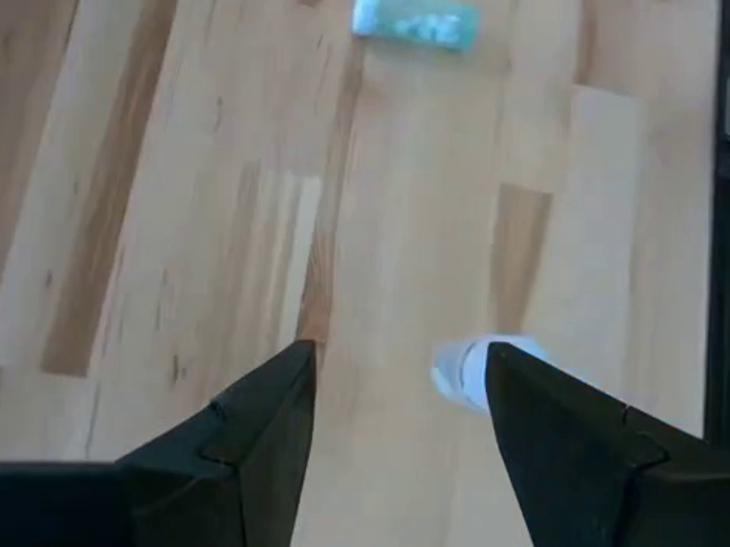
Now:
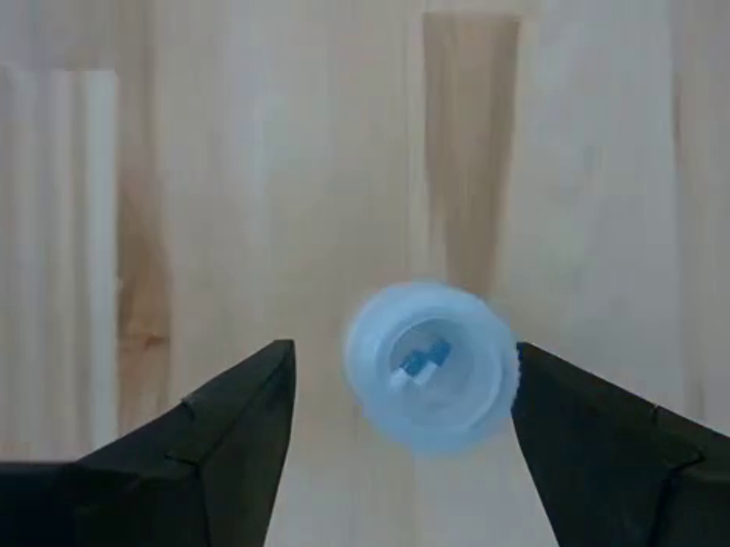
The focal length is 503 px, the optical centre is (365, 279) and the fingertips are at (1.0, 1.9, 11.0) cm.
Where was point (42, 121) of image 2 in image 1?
[274, 200]
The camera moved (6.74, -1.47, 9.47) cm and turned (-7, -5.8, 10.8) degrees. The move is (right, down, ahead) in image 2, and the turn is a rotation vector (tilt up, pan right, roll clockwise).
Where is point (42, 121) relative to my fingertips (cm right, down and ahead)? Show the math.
In image 1: (274, 200)
Lens distortion: small
Corrected for the turn = (274, 200) rotated by (7, 5.8, -10.8) degrees = (305, 152)
Shift in x = 305 - 42 = 263 px
Pixels from centre = 305 - 365 = -60 px
Depth = (focal length · move right - pixels from centre · move ahead) / shift = (503 · 6.74 - (-60) · 9.47) / 263 = (3390.22 - (-568.2)) / 263 = 3958.42 / 263 = 15.1 cm
Right of the camera = (x - centre x) · depth / focal length = (42 - 365) · 15.1 / 503 = -9.7 cm
Down from the camera = (y - centre y) · depth / focal length = (121 - 279) · 15.1 / 503 = -4.7 cm
From the fingertips = (right, down, depth) - fingertips = (-9.7, -4.7, 15.1) - (1.0, 1.9, 11.0) = (-10.7, -6.6, 4.1) cm
Is that point where the fingertips would close? no
